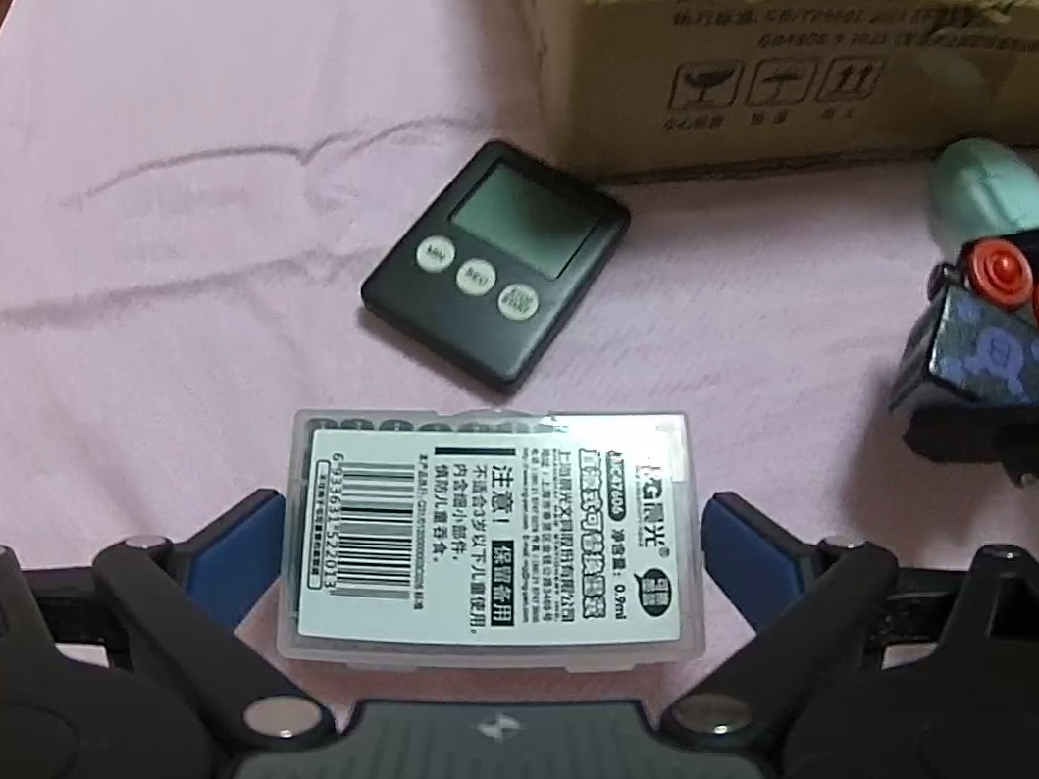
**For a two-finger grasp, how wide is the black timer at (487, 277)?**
2.1 in.

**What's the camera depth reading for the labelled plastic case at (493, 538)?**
5.7 in.

